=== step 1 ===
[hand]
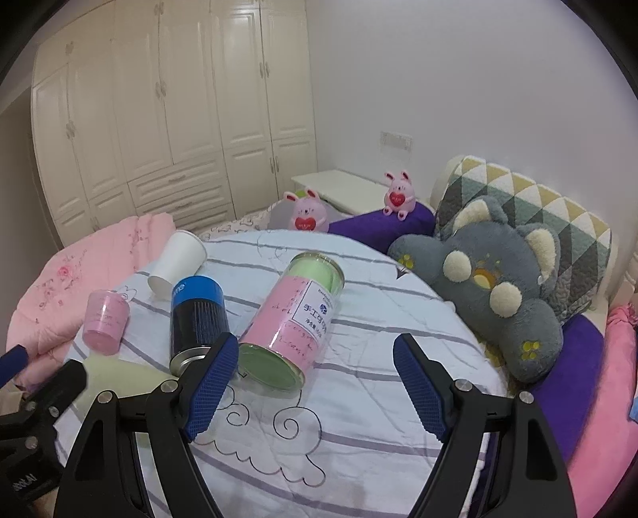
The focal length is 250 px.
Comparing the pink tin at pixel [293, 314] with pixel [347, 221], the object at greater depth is pixel [347, 221].
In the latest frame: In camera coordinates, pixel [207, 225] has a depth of 184 cm.
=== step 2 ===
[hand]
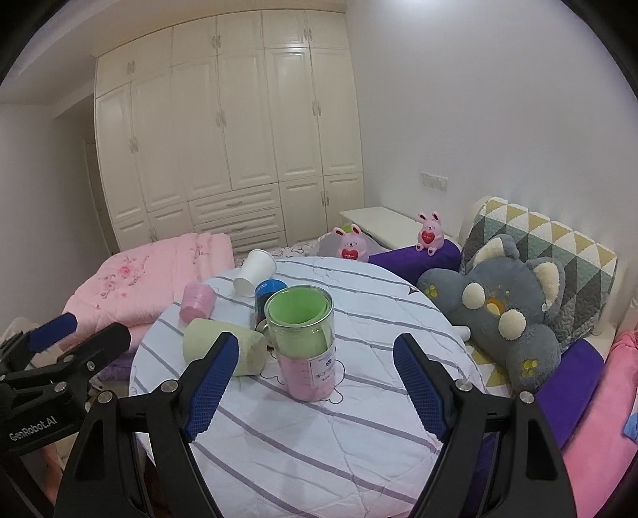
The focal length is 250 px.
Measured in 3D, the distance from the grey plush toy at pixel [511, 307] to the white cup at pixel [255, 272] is 72 cm.
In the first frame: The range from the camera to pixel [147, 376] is 15 cm.
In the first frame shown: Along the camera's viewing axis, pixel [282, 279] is 24 cm out.
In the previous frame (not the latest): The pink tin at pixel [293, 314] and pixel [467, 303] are 60 cm apart.
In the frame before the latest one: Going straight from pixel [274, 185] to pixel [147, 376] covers 199 cm.
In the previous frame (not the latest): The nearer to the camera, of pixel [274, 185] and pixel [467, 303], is pixel [467, 303].
